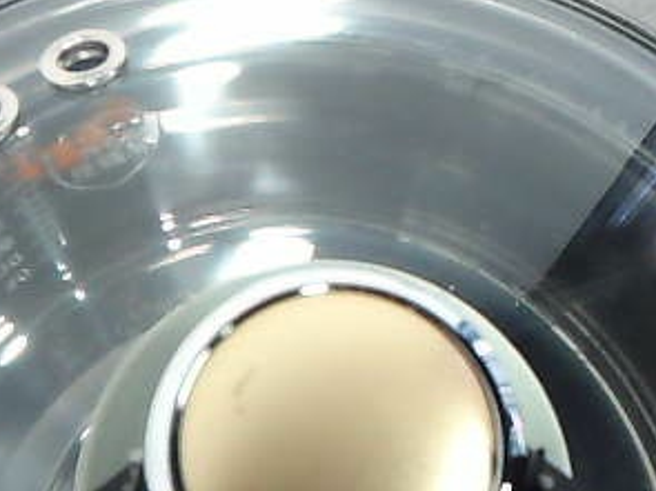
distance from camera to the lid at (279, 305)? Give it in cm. The depth is 12.0 centimetres.
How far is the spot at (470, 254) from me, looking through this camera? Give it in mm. 248 millimetres.
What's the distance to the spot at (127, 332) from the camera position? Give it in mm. Estimated at 245 millimetres.
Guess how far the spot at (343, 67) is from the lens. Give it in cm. Its depth is about 23.0 centimetres.
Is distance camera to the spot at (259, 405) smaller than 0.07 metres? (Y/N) N
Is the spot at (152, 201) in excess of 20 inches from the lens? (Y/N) N
